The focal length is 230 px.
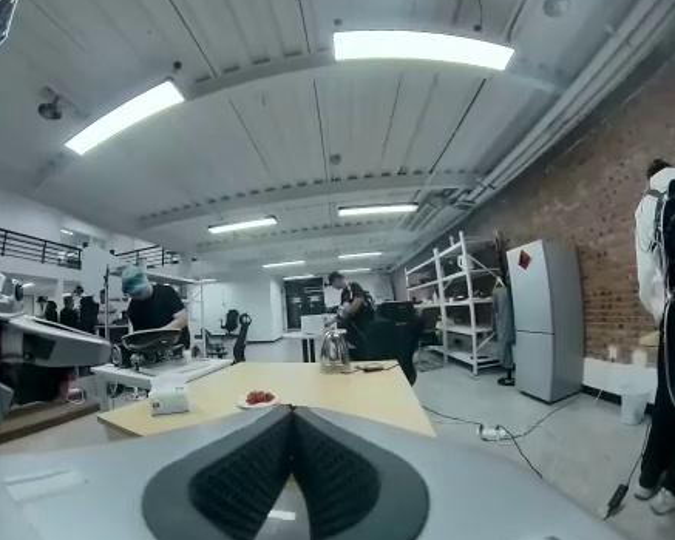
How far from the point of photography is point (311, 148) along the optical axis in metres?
2.519

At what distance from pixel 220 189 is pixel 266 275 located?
2540mm

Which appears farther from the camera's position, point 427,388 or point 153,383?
point 427,388

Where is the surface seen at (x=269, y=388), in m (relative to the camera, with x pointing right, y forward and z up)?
(-0.276, 0.876, -0.499)

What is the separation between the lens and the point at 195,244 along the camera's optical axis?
4.620m

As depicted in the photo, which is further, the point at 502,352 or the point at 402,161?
the point at 402,161

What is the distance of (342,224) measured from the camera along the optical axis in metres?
4.933

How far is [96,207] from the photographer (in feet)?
7.758

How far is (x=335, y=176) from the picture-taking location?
3178 mm

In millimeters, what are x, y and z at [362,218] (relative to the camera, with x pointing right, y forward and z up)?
(508, 4750, 1047)

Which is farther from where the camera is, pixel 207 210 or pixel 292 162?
pixel 207 210

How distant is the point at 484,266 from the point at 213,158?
3993 millimetres

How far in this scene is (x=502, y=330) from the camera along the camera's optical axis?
2.536 meters

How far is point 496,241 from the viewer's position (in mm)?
3150

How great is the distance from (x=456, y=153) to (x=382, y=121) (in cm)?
123.7

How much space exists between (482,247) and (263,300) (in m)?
4.361

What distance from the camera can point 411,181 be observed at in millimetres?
3278

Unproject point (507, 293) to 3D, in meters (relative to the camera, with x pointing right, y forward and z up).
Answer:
(2.037, 2.547, -0.244)

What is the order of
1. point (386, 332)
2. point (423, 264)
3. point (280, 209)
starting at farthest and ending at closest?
point (423, 264) → point (280, 209) → point (386, 332)

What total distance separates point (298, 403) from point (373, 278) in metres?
5.153

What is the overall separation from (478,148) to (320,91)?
215.2 centimetres

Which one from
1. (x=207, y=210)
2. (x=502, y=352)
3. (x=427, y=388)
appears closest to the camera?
(x=502, y=352)

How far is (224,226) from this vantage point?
133.58 inches
